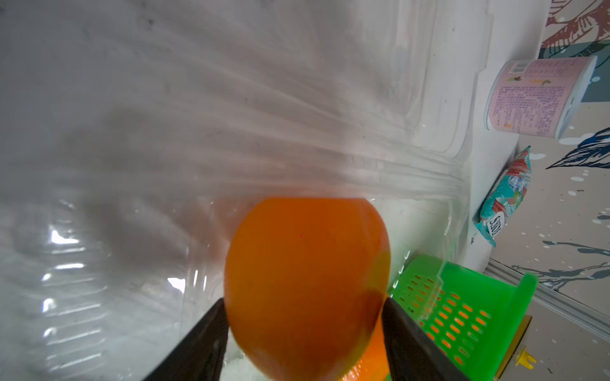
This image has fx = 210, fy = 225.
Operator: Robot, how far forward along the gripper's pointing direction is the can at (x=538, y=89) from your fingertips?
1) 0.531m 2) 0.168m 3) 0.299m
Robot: 2
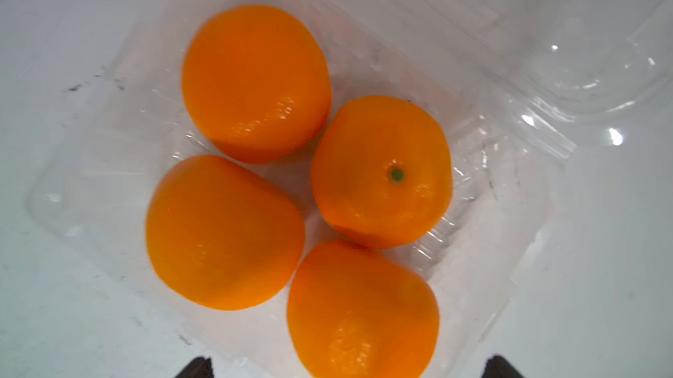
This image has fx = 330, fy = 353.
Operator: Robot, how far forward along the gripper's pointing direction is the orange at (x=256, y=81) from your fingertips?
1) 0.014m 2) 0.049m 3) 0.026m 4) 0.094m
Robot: 4
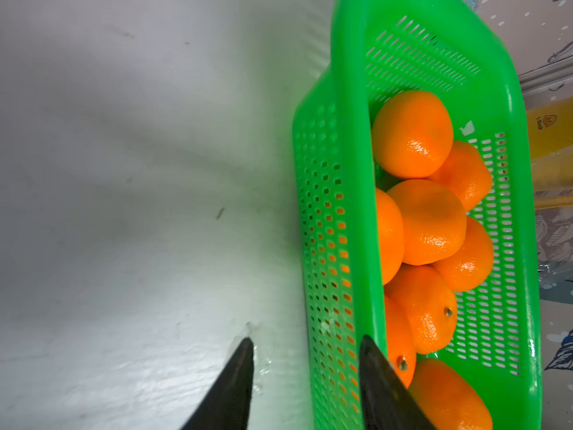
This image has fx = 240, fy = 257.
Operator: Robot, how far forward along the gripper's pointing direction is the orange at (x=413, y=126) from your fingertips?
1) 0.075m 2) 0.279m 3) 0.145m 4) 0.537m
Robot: 3
